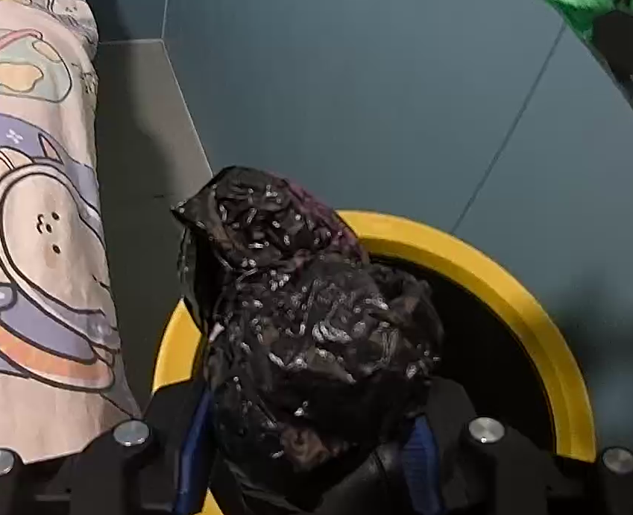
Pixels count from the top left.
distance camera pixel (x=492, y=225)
37.4 cm.
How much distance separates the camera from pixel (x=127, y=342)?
77.8 cm.
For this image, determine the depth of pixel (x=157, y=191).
103.9 cm.
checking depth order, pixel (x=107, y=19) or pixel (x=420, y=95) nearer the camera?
Pixel (x=420, y=95).
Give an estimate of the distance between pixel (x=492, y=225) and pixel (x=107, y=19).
159.4 cm.
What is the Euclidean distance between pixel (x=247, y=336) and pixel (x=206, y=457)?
2.8 cm.
